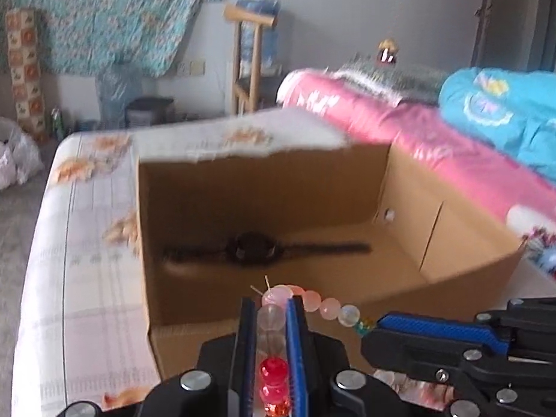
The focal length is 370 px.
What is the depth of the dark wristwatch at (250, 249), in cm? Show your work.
Real size ≈ 21.2 cm
Edges: (174, 247), (369, 253)
Size in the image = √((369 - 174)² + (253 - 247)²) = 195 px
Distance from the camera = focal length · real size / size in the image = 370 · 21.2 / 195 = 40.2 cm
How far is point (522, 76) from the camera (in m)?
0.731
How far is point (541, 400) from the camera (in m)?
0.086
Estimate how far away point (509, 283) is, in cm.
34.9
